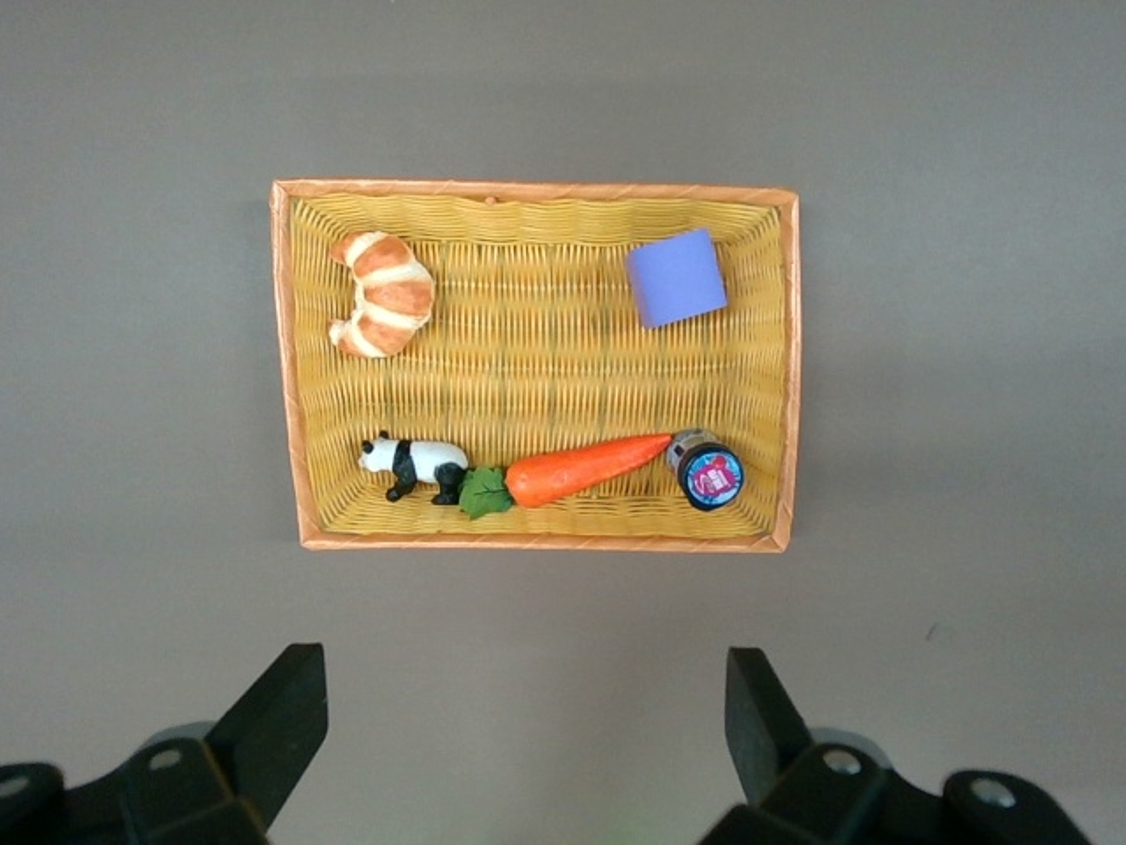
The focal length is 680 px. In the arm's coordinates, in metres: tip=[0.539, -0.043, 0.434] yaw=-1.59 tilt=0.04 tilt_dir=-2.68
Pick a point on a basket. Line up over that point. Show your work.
Basket: pixel (533, 360)
Spot straight below the gripper: (547, 440)
Error right in the image ≈ -0.010 m
Error up in the image ≈ 0.069 m
Image right, in the arm's axes = (cos(yaw), sin(yaw)) = (cos(-1.59), sin(-1.59)) = (-0.019, -1.000)
Image up, in the arm's axes = (-sin(yaw), cos(yaw)) = (1.000, -0.019)
Move = error right × image right + error up × image up = -0.010 × (-0.019, -1.000) + 0.069 × (1.000, -0.019) = (0.069, 0.009) m
Goal = tip + move = (0.539, -0.043) + (0.069, 0.009) = (0.608, -0.034) m
Distance to move = √(0.069² + 0.009²) = 0.070 m
Already lined up (within 0.02 m)? 0.070 ≥ 0.02, so no
